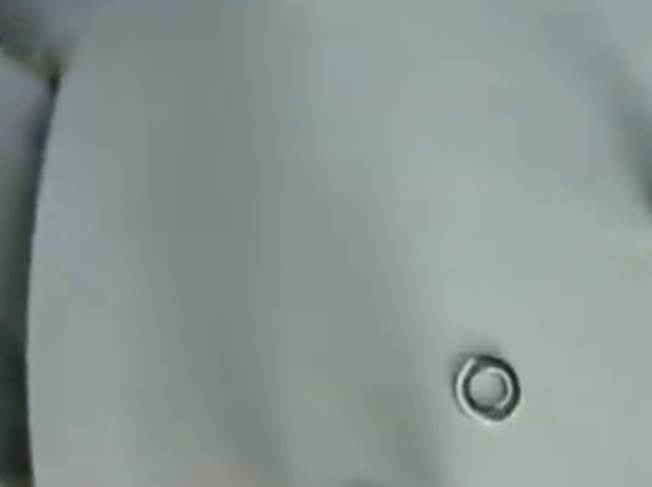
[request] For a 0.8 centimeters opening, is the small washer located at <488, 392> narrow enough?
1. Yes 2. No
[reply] 2.
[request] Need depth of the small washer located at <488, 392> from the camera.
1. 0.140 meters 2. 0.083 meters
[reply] 1.
